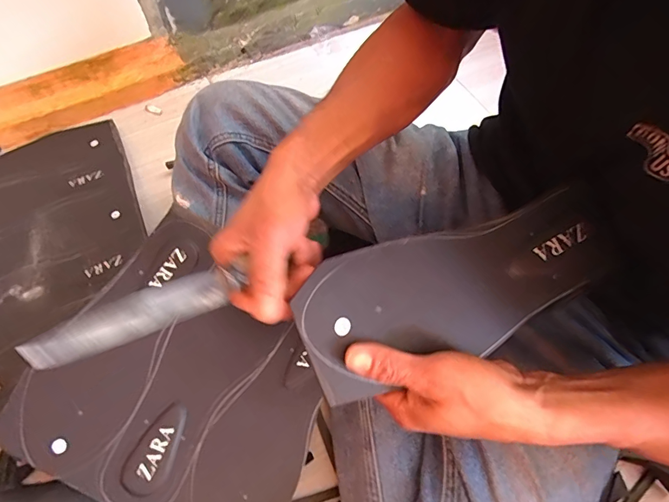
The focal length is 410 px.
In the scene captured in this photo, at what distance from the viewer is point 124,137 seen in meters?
0.64

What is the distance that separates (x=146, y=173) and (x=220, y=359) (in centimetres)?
35.8

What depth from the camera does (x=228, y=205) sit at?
1.478 feet

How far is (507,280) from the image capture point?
0.30 metres

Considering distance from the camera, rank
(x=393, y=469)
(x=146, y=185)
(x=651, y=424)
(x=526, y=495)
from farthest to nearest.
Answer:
(x=146, y=185), (x=393, y=469), (x=526, y=495), (x=651, y=424)

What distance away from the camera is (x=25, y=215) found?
54.9 cm

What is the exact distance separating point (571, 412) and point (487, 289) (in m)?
0.09

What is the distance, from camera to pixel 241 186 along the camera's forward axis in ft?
1.49

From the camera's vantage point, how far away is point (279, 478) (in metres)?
0.39

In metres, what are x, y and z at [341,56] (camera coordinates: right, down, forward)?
(0.014, -0.368, 0.774)

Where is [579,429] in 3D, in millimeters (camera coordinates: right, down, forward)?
(147, 107, 245)

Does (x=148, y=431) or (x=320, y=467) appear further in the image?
(x=320, y=467)

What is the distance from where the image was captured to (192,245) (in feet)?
1.40

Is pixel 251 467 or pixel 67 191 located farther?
pixel 67 191

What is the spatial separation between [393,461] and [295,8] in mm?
745

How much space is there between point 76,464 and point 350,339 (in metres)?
0.28

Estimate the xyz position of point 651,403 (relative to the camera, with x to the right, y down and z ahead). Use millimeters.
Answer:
(197, 95, 254)

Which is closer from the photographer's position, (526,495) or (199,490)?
(526,495)

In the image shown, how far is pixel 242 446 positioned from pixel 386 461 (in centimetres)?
13.8

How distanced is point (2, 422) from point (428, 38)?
0.50m

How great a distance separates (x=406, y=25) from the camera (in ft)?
1.14

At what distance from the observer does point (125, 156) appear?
60.5 cm

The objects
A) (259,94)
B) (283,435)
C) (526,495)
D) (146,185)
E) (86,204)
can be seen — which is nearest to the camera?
(526,495)
